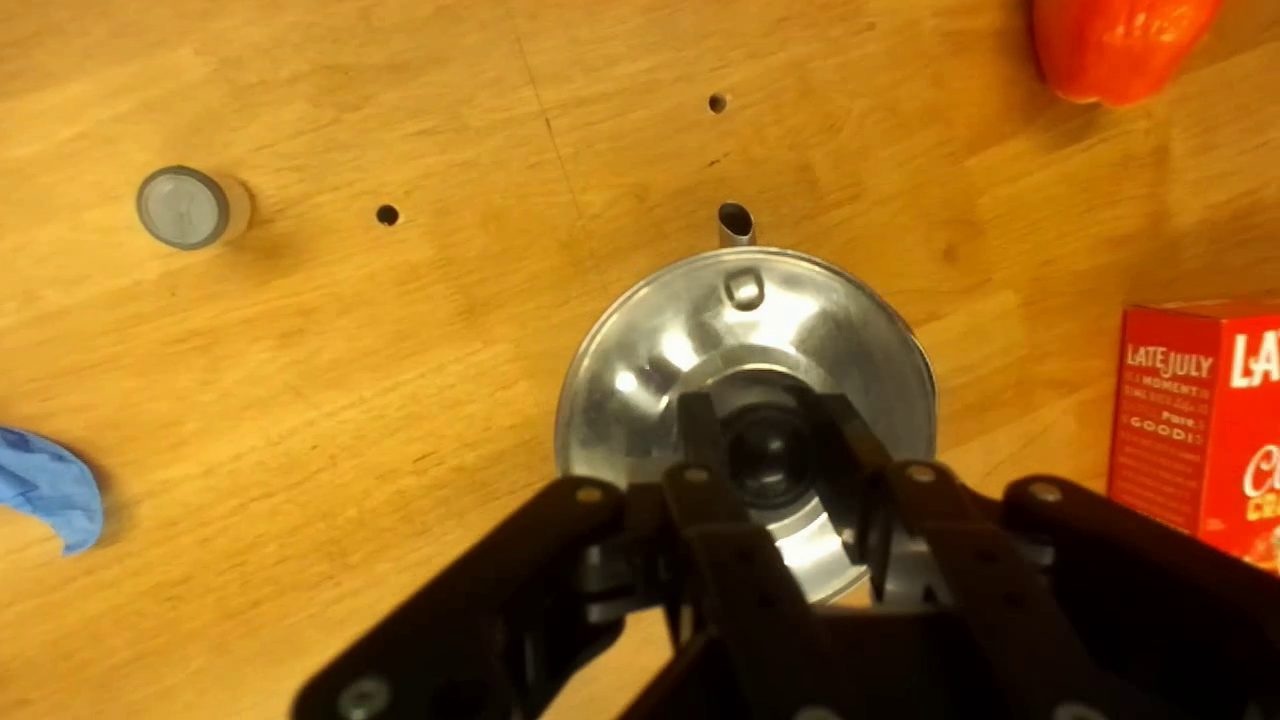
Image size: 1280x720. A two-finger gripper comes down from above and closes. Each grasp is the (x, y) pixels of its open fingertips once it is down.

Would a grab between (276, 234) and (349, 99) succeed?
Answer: No

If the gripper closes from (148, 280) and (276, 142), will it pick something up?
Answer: Yes

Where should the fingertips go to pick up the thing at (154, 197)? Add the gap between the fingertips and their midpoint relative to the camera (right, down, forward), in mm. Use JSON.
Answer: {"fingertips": [[168, 274], [247, 139]], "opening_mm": 59, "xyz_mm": [-165, -60, 278]}

